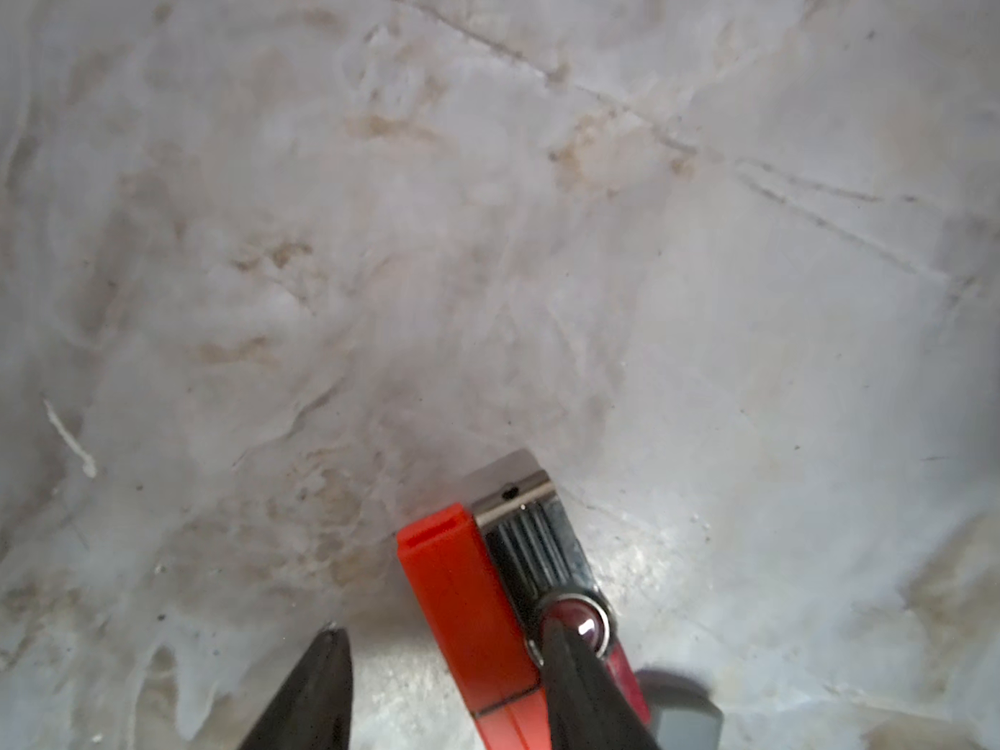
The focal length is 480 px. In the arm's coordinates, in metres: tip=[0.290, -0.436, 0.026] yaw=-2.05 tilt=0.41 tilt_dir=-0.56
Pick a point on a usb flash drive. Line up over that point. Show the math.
Usb flash drive: at (459, 617)
Going straight down, the gripper lands at: (452, 642)
Gap right in the picture ≈ 0.002 m
Gap up in the picture ≈ 0.005 m
Picture right, in the arm's axes = (cos(yaw), sin(yaw)) = (cos(-2.05), sin(-2.05)) = (-0.461, -0.887)
Picture up, in the arm's axes = (-sin(yaw), cos(yaw)) = (0.887, -0.461)
Move = gap right * picture right + gap up * picture up = 0.002 * (-0.461, -0.887) + 0.005 * (0.887, -0.461) = (0.004, -0.004) m
New position = tip + move = (0.290, -0.436) + (0.004, -0.004) = (0.294, -0.440) m
Distance to move = sqrt(0.004^2 + (-0.004)^2) = 0.006 m
Already lined up (within 0.02 m)? 0.006 < 0.02, so yes
